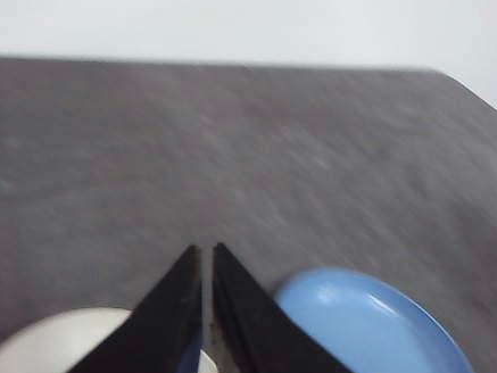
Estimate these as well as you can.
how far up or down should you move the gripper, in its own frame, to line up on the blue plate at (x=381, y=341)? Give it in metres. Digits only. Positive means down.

0.292

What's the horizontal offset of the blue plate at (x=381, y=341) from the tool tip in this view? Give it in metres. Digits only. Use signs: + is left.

-0.167

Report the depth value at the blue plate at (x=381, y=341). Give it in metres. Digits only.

0.503

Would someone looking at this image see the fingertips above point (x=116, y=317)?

yes

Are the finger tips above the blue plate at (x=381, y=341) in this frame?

yes

